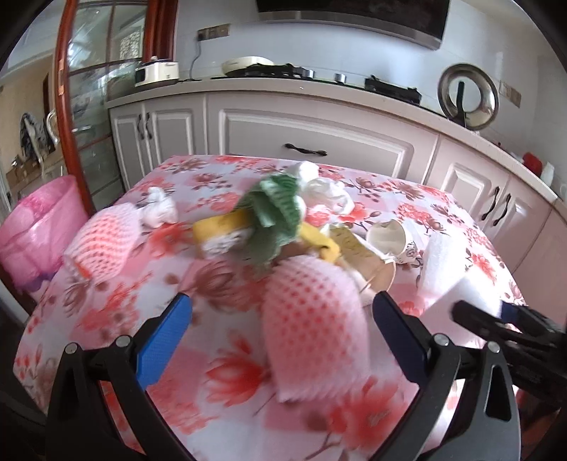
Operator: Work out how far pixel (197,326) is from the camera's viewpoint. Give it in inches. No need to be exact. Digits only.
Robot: 7
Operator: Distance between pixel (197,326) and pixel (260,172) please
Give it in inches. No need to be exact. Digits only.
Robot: 13
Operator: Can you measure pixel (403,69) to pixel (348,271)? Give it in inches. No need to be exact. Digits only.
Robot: 44
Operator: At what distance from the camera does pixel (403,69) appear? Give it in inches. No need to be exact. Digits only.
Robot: 29
